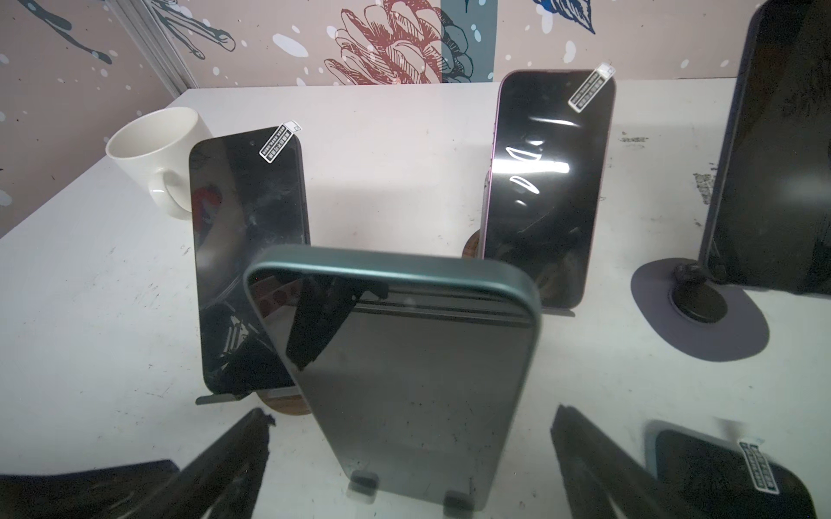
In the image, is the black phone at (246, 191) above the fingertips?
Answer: yes
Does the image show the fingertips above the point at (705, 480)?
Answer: yes
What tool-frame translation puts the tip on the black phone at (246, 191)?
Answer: 10.0 centimeters to the left; 3.9 centimeters up; 11.5 centimeters forward
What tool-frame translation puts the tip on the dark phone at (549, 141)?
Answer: 9.2 centimeters to the right; 6.4 centimeters up; 14.0 centimeters forward
